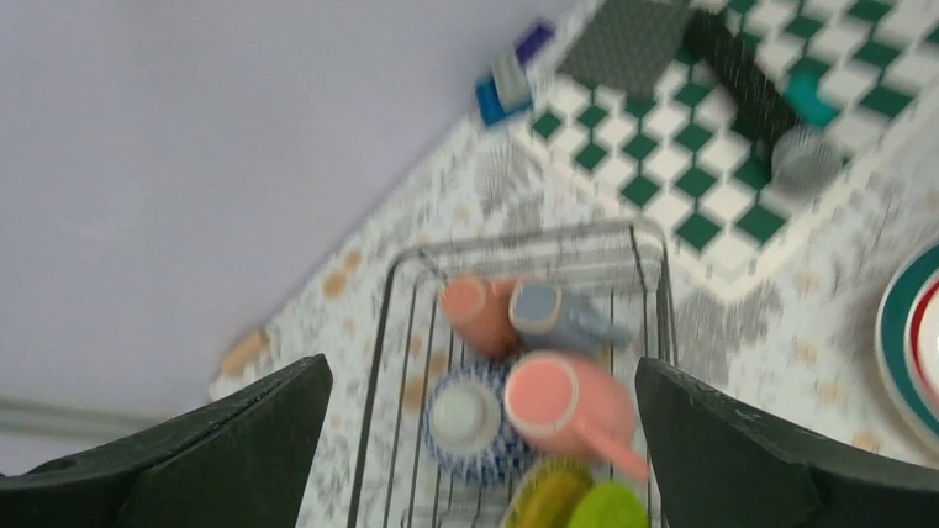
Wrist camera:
The gripper is, relative to the pink mug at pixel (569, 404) in this image, on the left.
Relative to the blue bowl at pixel (478, 449), the pink mug at pixel (569, 404) is, in the camera's directions, 6.3 cm to the right, 5.4 cm up and 8.2 cm back.
